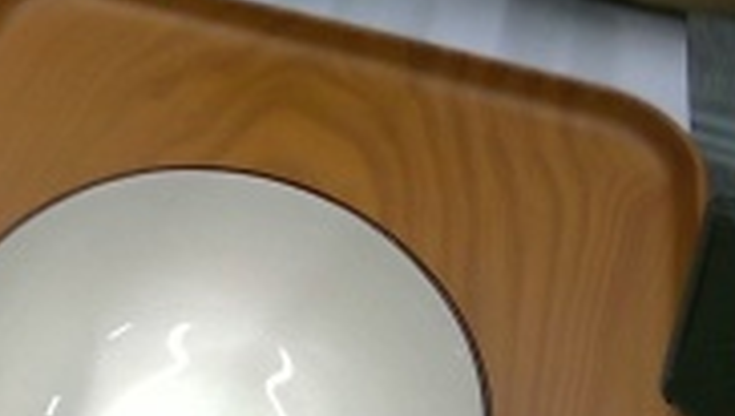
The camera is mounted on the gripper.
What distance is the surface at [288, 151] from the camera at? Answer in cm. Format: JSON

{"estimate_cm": 31.2}

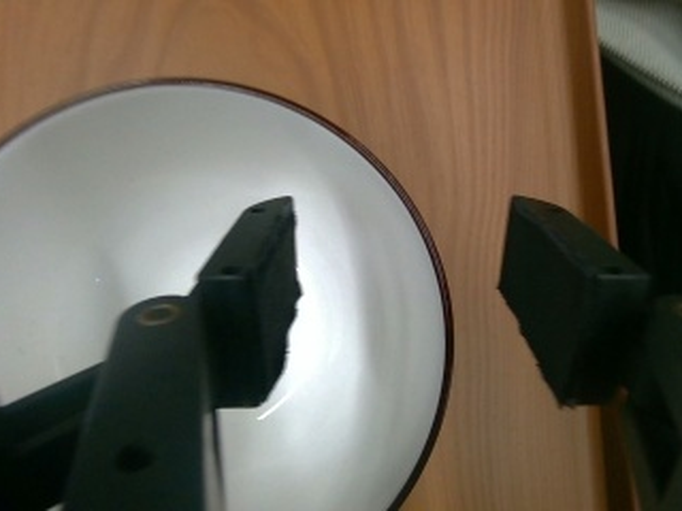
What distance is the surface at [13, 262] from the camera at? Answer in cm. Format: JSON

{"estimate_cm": 11.6}

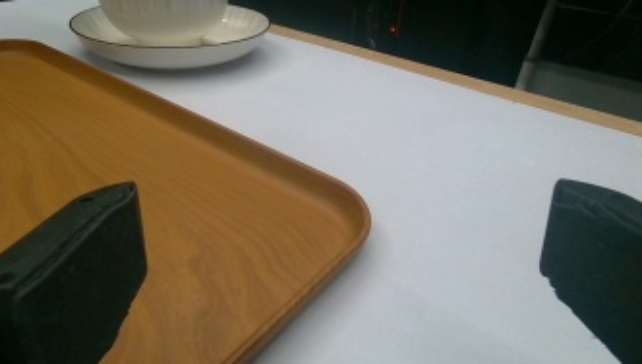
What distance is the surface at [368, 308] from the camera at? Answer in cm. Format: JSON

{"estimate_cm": 16.6}

